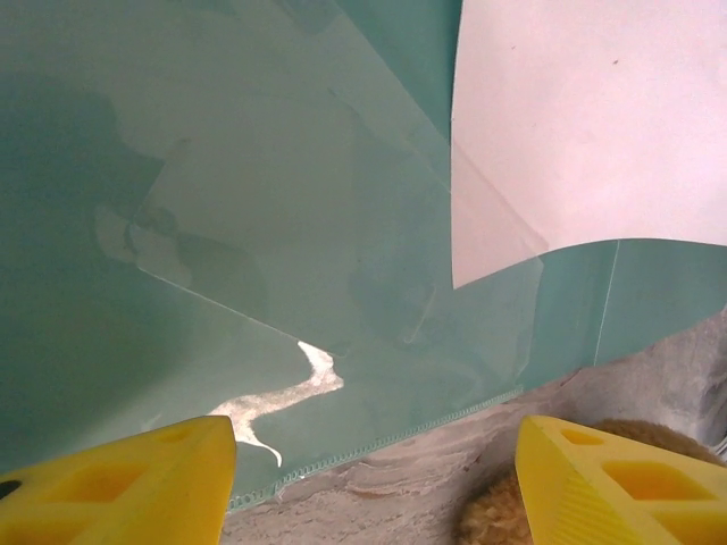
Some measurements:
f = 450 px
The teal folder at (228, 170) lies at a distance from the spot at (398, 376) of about 0.092 meters.
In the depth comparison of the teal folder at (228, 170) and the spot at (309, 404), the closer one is the teal folder at (228, 170).
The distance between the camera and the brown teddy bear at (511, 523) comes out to 0.185 meters.
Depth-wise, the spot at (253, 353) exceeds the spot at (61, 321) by 0.029 meters.
